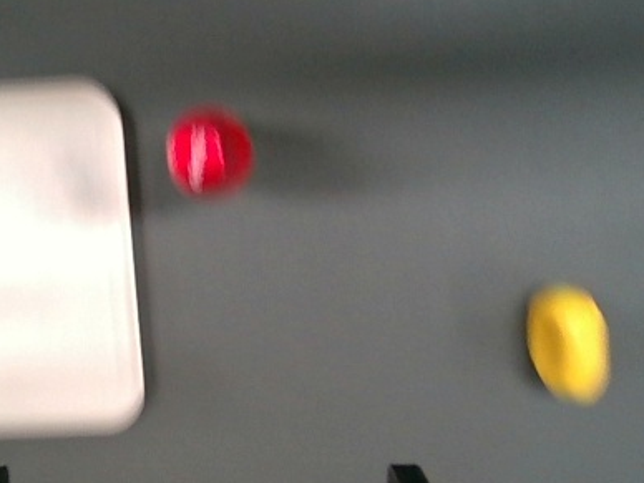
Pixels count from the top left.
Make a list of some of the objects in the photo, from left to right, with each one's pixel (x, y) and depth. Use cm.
1. red ball: [208, 151]; 31.0 cm
2. yellow plastic object: [566, 331]; 46.5 cm

